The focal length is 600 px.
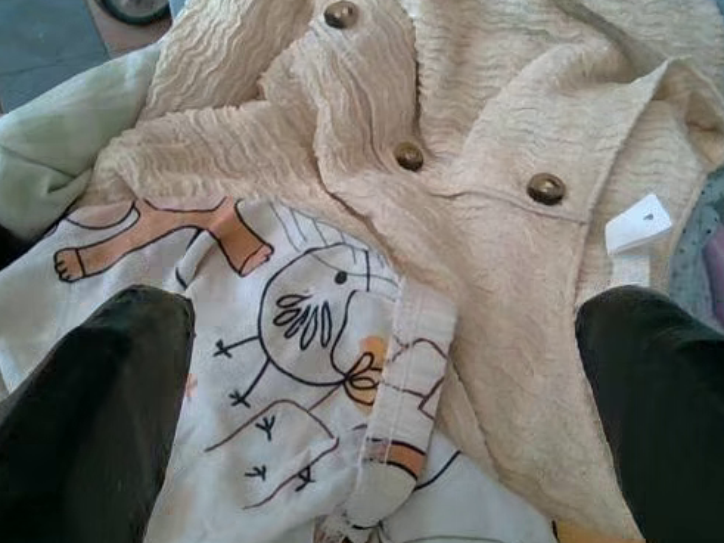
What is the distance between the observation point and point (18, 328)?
19.4cm

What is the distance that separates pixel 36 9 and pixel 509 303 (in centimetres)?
112.8

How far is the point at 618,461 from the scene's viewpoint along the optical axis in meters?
0.09

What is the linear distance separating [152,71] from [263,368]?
13.7 centimetres

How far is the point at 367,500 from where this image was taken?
0.17 m

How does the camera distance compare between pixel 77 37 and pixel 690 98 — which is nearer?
pixel 690 98

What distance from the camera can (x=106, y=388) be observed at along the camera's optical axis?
0.221ft

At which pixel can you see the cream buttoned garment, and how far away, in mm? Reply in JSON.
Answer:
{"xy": [457, 146], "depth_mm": 260}

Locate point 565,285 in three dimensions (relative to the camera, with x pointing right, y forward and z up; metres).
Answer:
(0.070, 0.209, -0.005)

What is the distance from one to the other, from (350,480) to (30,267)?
0.13 meters

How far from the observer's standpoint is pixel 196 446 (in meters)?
0.18

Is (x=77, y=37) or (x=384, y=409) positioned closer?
(x=384, y=409)

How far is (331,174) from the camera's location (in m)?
0.25

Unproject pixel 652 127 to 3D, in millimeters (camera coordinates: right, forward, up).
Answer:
(112, 237, 56)

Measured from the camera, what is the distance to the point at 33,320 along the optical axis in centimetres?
19.6

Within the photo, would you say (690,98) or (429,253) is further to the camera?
(690,98)

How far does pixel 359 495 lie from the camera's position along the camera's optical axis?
170 millimetres

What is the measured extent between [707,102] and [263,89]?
7.44 inches
